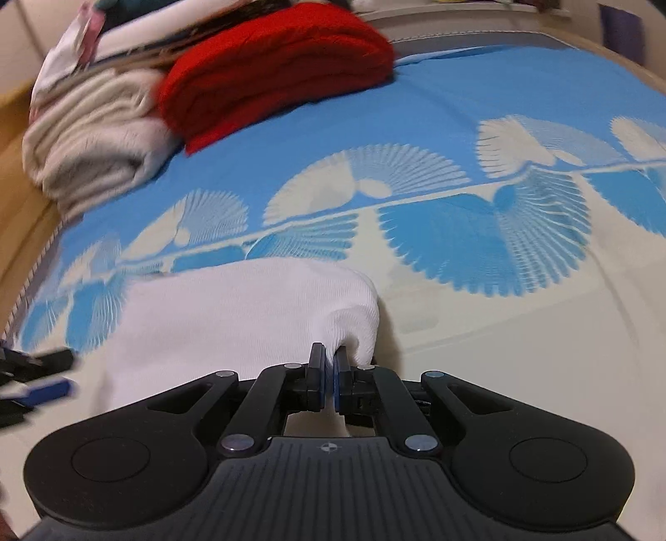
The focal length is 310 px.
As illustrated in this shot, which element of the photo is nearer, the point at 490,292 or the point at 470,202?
the point at 490,292

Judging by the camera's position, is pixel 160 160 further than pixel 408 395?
Yes

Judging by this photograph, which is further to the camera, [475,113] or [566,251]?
[475,113]

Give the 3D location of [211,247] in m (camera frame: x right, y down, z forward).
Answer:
(-0.165, -0.044, 0.409)

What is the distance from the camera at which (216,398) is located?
0.243ft

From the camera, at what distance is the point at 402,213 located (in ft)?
1.12

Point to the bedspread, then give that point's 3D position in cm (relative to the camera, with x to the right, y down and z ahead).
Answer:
(457, 103), at (23.3, -32.3, 47.2)

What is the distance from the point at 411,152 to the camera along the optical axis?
41.2 cm

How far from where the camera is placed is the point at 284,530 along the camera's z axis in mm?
35

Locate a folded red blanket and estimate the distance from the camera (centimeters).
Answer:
(274, 67), 55.6 centimeters

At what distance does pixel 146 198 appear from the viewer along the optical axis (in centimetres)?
61.7

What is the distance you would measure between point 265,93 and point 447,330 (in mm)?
656

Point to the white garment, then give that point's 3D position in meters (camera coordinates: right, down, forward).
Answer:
(233,316), at (-0.061, 0.023, 0.188)

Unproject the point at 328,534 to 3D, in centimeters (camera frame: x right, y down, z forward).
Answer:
(0.0, 3.8, 3.5)

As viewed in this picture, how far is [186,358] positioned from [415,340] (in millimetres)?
175

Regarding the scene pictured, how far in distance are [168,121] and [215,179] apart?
0.918 feet

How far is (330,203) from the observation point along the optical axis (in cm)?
39.1

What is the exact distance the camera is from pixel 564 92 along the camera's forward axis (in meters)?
0.42

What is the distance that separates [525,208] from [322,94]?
552mm

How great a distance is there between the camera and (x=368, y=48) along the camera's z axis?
541mm
